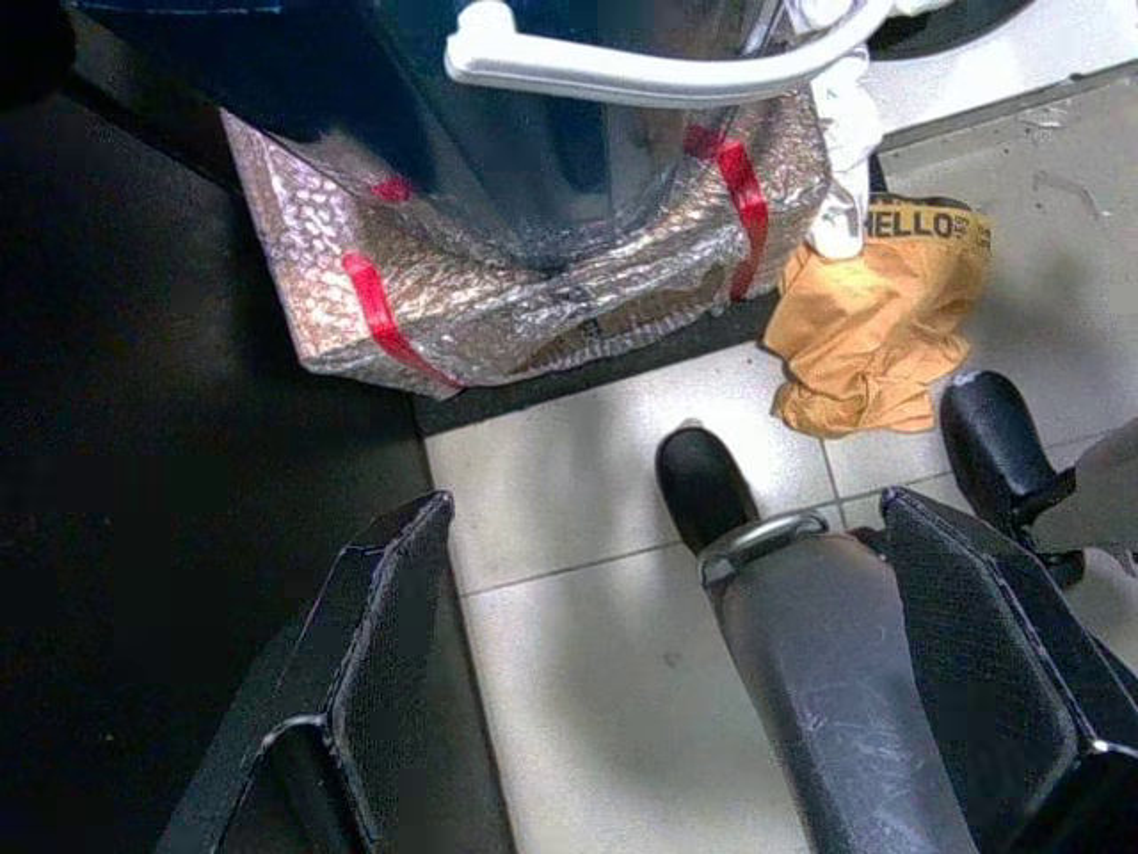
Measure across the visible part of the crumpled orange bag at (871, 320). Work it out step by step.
Physical size ≈ 20.0 cm
Edge pixels: (842, 435), (904, 197)
Size in pixels = √((904 - 842)² + (435 - 197)²) = 246 px
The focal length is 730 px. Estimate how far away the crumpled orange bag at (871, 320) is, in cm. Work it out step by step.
Distance from the camera = focal length · physical size / size in pixels = 730 · 20.0 / 246 = 59.3 cm
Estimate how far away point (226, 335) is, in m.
0.398
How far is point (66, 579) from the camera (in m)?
0.258
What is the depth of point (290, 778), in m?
0.068
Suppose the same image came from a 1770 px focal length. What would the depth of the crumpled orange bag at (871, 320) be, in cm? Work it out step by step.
Distance from the camera = focal length · physical size / size in pixels = 1770 · 20.0 / 246 = 143.9 cm
